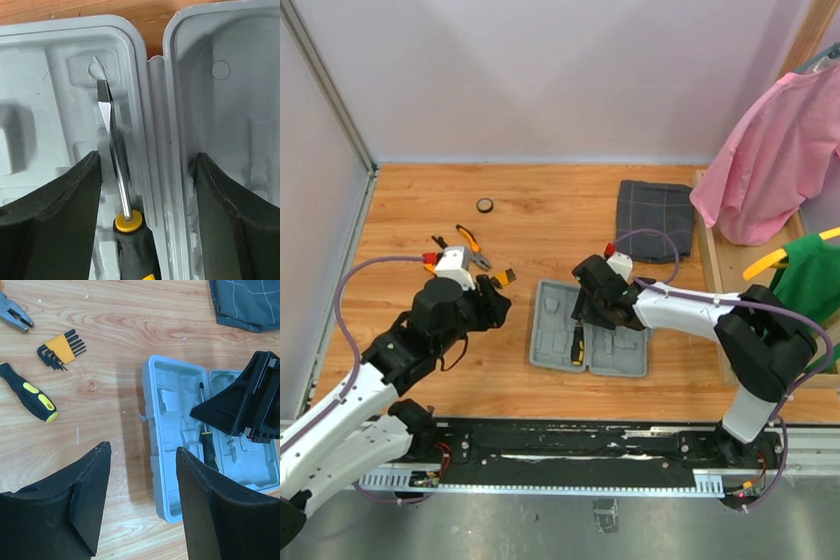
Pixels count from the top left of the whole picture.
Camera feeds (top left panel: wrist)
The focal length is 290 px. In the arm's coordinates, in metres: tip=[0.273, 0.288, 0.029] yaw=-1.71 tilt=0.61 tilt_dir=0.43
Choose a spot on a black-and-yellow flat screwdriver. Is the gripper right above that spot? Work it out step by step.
Black-and-yellow flat screwdriver: at (137, 251)
Spot straight below the gripper: (149, 161)
Error right in the picture ≈ -0.001 m
Error up in the picture ≈ -0.045 m
Picture right, in the arm's axes = (cos(yaw), sin(yaw)) = (cos(-1.71), sin(-1.71)) = (-0.139, -0.990)
Picture up, in the arm's axes = (-sin(yaw), cos(yaw)) = (0.990, -0.139)
Move = error right × picture right + error up × picture up = -0.001 × (-0.139, -0.990) + (-0.045) × (0.990, -0.139) = (-0.044, 0.007) m
New position = tip + move = (0.273, 0.288) + (-0.044, 0.007) = (0.229, 0.295) m
Length of the move = √((-0.044)² + 0.007²) = 0.045 m
Lined up (within 0.02 m)? 0.045 ≥ 0.02, so no
